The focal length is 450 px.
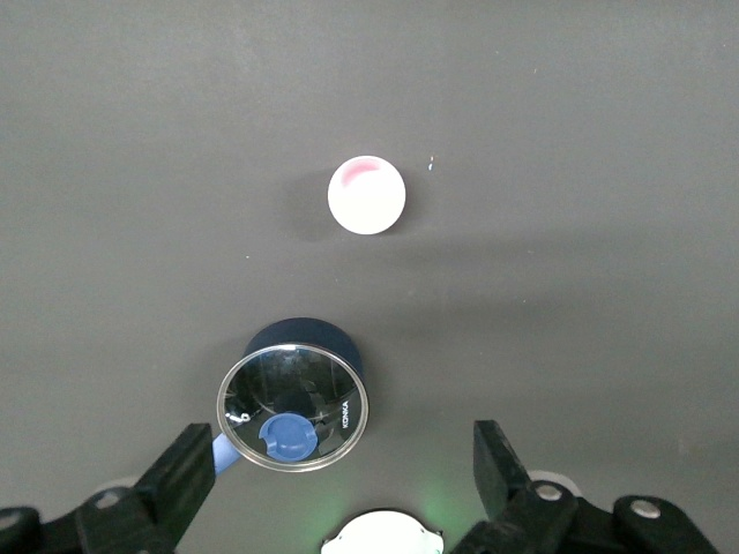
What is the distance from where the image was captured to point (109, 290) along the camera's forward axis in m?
0.540

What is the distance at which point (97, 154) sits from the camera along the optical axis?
0.489 metres

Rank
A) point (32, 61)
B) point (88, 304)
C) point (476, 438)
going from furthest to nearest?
point (88, 304) → point (32, 61) → point (476, 438)

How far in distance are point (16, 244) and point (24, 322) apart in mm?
101

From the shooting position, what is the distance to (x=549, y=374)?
609 millimetres

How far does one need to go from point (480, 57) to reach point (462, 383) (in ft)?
1.314

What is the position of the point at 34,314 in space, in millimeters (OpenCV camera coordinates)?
(-418, 40, 546)

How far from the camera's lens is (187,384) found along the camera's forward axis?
0.587m

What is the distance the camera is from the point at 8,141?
0.481 meters

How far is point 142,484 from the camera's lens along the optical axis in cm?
11.6

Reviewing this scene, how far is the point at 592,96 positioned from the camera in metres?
0.493

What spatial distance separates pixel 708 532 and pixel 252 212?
85.4 cm

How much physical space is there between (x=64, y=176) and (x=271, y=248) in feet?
0.791

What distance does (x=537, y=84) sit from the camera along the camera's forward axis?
1.597 ft

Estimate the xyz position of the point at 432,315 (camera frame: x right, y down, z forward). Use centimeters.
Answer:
(7.5, 4.3, 57.2)

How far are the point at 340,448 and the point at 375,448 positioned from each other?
131 millimetres

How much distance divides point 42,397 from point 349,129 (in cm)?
52.7

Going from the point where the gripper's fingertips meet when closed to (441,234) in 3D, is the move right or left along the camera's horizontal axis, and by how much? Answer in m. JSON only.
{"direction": "right", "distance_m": 0.092}

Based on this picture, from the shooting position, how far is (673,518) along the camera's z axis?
0.094 meters

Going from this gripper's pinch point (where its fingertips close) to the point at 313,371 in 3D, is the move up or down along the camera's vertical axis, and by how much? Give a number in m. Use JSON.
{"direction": "down", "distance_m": 0.036}

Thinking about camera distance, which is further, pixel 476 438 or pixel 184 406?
pixel 184 406

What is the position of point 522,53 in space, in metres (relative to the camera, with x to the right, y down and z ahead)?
(0.160, -0.245, 0.476)

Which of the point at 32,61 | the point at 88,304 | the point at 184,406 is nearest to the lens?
the point at 32,61

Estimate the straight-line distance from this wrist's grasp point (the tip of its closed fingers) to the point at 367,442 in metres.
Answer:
0.494

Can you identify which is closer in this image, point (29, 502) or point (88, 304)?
point (88, 304)

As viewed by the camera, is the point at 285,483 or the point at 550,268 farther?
the point at 285,483

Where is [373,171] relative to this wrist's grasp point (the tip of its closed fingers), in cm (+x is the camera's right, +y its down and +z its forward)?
(1.0, -17.3, 28.4)
